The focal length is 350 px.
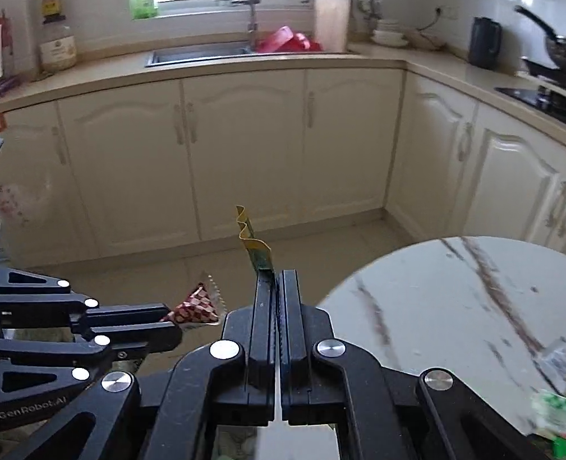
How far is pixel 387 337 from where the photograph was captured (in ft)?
1.052

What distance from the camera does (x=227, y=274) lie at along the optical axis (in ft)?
4.382

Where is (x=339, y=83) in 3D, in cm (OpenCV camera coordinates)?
(20.4, -51.0, 113.1)

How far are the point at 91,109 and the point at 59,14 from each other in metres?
0.593

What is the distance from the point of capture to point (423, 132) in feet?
3.849

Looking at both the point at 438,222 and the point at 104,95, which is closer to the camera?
the point at 104,95

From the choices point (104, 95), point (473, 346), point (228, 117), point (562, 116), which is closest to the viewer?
point (473, 346)

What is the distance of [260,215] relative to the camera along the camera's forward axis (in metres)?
1.382

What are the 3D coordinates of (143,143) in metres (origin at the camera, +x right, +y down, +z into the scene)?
(-0.453, -0.275, 1.037)

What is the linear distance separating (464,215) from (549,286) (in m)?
0.769

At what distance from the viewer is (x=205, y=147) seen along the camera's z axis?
1.120 m

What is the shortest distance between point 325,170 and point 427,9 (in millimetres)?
1159

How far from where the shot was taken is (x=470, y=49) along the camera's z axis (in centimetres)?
122.4

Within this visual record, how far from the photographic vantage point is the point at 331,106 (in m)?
1.175

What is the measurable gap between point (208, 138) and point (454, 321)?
0.970 metres

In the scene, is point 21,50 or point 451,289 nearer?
point 451,289

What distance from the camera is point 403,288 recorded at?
37.1 cm

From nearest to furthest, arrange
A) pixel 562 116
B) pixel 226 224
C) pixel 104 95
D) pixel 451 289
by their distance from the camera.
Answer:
pixel 451 289 < pixel 562 116 < pixel 104 95 < pixel 226 224

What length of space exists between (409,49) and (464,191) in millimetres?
804

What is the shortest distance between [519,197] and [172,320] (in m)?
0.982

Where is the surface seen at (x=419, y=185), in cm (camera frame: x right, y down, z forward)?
(53.6, -16.3, 127.8)

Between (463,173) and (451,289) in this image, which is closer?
(451,289)

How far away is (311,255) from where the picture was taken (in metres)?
1.455
